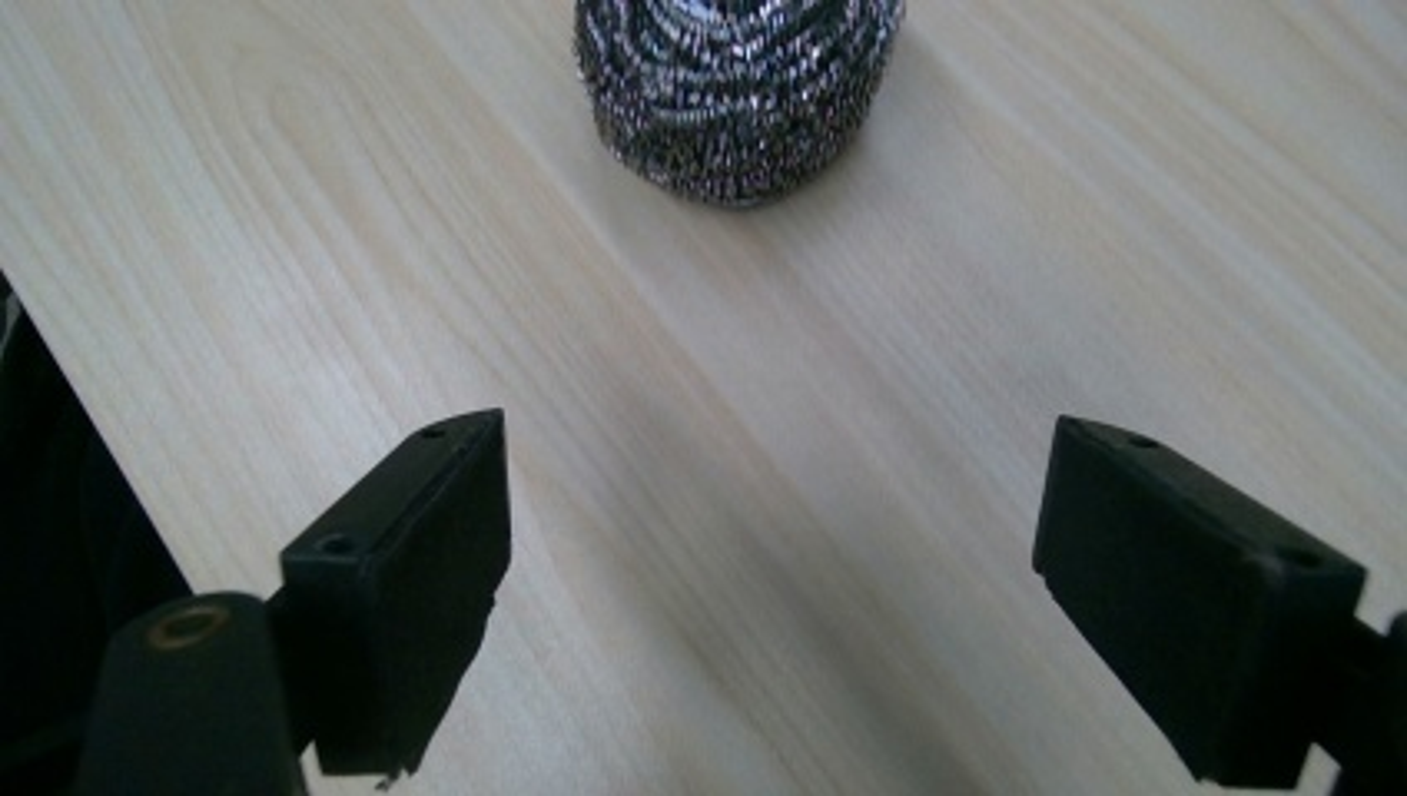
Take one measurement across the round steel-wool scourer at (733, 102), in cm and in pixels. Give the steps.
True size ≈ 4.8 cm
Endpoints: (592, 102), (867, 102)
Apparent size = 867 − 592 = 275 px
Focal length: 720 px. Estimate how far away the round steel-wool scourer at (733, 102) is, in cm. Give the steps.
Distance from the camera = focal length × true size / apparent size = 720 × 4.8 / 275 = 12.6 cm
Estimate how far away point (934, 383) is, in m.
0.141
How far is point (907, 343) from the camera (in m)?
0.143
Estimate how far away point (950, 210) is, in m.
0.147
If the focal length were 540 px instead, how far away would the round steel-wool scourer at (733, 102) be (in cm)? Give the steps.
Distance from the camera = focal length × true size / apparent size = 540 × 4.8 / 275 = 9.4 cm
